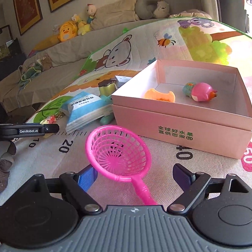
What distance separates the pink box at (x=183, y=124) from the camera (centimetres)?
It's 16.7 cm away.
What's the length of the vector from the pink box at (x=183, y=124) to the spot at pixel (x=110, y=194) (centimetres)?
It comes to 12.3 cm.
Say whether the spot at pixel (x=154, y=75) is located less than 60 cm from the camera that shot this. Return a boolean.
true
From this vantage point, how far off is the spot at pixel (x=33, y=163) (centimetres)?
Maybe 22.7 cm.
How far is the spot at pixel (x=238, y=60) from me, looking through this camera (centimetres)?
Estimated at 30.9 cm.
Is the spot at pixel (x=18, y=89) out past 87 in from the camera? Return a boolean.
false
